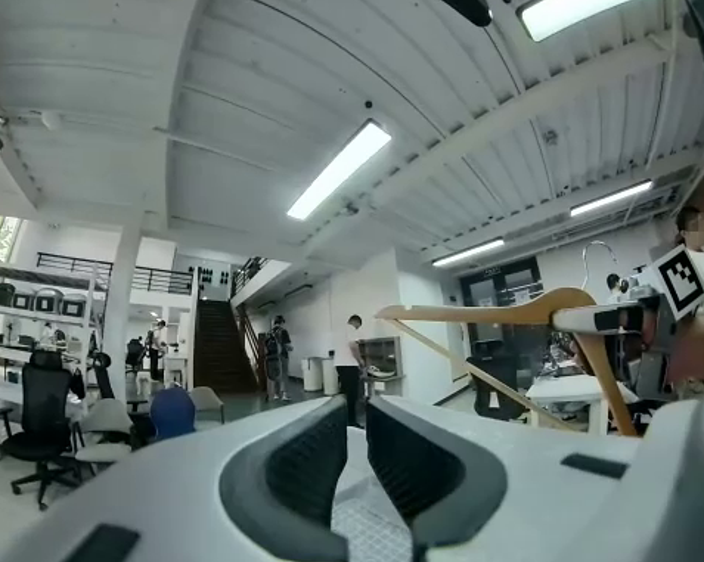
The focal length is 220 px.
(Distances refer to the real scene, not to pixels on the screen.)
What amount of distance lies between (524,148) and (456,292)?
3799 millimetres

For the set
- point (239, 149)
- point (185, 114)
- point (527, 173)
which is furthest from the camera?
point (527, 173)

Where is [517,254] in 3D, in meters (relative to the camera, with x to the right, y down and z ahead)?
(3.339, -0.563, 3.901)

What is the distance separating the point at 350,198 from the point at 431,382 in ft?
10.485

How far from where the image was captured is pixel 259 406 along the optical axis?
293.7cm

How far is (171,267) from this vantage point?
244.76 inches

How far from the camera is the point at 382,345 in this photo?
3.351m

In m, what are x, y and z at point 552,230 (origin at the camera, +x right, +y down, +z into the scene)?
(3.432, -0.893, 3.022)

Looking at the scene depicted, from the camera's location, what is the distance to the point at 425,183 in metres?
2.276

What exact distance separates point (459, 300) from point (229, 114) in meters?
5.372

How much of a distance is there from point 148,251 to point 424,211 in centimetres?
809.7

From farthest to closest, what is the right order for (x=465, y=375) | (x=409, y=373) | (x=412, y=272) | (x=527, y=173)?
(x=465, y=375)
(x=412, y=272)
(x=409, y=373)
(x=527, y=173)

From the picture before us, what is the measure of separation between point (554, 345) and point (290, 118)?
351.0cm

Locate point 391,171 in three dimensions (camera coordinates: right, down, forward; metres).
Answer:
(0.397, -1.095, 2.089)

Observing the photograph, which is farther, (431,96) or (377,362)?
(377,362)

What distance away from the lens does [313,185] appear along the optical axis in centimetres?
164.5

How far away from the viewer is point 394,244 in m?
3.718

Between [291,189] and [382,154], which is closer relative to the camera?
[382,154]

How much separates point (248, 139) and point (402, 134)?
126.2cm

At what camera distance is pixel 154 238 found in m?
2.307

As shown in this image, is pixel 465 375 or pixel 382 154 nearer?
pixel 382 154

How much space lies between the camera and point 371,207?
2297 mm

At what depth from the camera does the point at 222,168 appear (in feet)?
5.972
